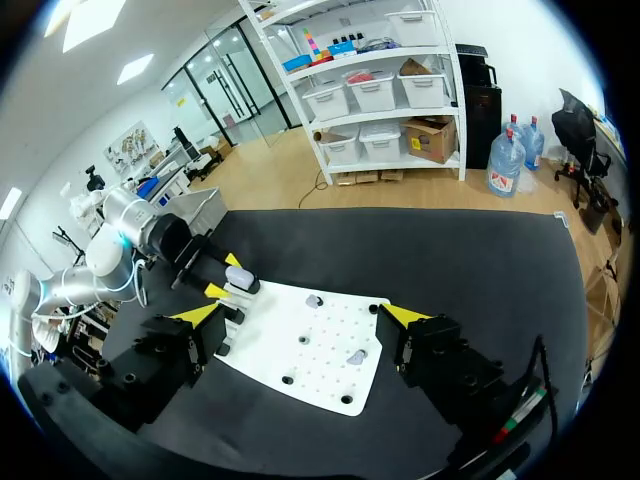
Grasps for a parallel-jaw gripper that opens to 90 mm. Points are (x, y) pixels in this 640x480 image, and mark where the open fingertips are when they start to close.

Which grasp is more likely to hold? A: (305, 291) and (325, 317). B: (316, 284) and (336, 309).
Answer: A

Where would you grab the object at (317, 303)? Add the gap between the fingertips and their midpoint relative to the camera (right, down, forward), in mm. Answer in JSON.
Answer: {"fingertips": [[308, 292], [322, 316]], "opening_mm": 46, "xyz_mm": [10, 99, 287]}

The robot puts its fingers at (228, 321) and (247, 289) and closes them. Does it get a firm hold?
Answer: No

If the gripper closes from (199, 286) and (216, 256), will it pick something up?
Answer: No

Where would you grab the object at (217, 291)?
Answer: [[206, 304], [218, 281]]

